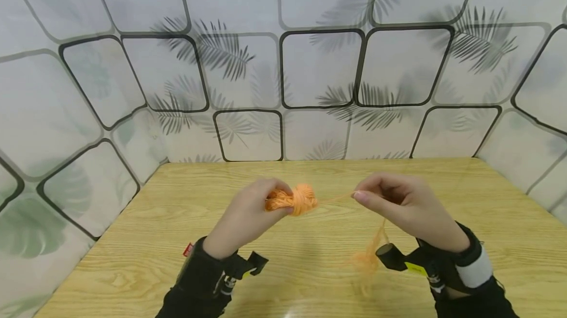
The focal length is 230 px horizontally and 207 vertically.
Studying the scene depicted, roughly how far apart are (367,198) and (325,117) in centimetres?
44.5

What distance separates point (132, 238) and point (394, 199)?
529mm

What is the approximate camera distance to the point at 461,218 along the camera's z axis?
515mm

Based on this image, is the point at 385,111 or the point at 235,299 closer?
the point at 235,299

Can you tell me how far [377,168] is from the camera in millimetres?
691

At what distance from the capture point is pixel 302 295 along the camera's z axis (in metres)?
0.39

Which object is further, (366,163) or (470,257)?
(366,163)

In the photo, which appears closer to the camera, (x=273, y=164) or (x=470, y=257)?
(x=470, y=257)

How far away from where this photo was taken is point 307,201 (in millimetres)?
349

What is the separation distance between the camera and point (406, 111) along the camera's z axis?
2.093 feet

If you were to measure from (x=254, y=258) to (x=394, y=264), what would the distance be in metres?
0.18

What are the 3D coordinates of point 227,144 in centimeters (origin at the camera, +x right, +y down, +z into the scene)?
(-17.1, -4.9, 70.7)

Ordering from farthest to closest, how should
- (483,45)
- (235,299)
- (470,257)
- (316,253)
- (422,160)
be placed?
(422,160), (483,45), (316,253), (235,299), (470,257)

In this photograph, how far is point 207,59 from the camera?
55.8 centimetres

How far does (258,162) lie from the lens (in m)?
0.74

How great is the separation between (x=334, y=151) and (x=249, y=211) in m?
0.48

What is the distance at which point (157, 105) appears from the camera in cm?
61.5

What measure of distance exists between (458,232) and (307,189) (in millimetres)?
194

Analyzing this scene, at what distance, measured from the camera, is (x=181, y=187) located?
63.3 centimetres

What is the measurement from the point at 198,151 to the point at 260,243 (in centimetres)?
39.5

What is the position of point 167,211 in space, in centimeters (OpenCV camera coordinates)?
(-28.5, 14.4, 56.1)

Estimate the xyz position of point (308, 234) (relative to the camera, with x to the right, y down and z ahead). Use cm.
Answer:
(5.3, 17.9, 49.0)

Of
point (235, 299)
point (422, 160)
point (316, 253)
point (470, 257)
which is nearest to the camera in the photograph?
point (470, 257)
